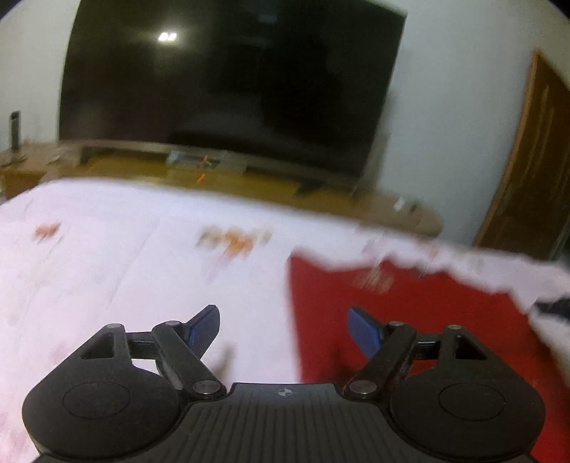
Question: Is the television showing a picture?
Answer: No, its screen is dark.

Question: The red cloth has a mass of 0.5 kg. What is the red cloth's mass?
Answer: 0.5 kg

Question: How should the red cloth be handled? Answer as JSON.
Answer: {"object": "red cloth", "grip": "pinch an edge or corner", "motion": "lift slowly and lay flat", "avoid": "grabbing the sheet underneath"}

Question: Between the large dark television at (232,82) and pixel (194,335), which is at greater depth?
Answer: My answer is the large dark television at (232,82).

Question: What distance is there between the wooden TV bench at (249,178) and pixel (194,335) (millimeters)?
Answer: They're about 754 mm apart.

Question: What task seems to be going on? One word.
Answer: Folding

